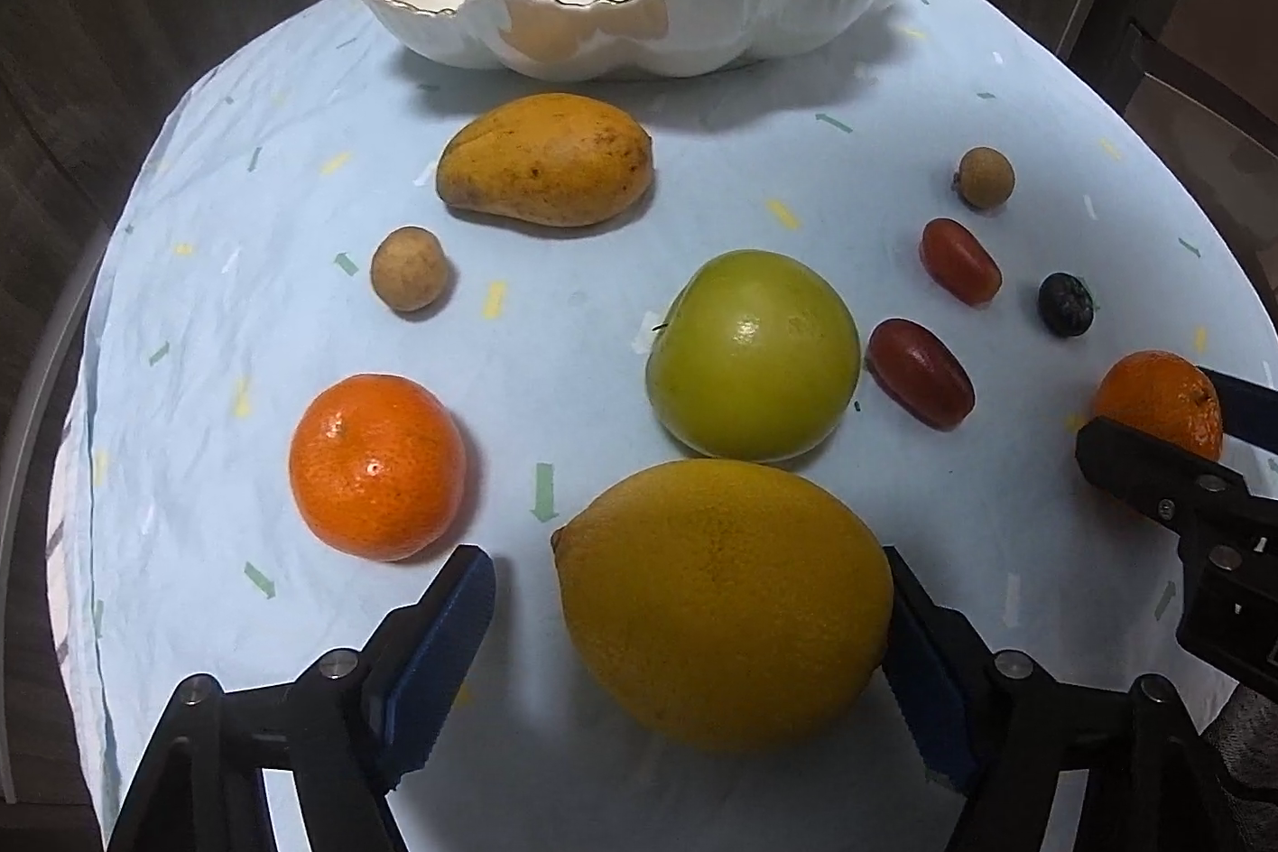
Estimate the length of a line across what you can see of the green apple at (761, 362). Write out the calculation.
Actual size ≈ 4.2 cm
Edge pixels: (666, 318), (848, 403)
Apparent size = √((848 − 666)² + (403 − 318)²) = 201 px
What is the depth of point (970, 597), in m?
0.119
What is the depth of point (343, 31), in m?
0.258
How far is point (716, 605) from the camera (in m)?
0.079
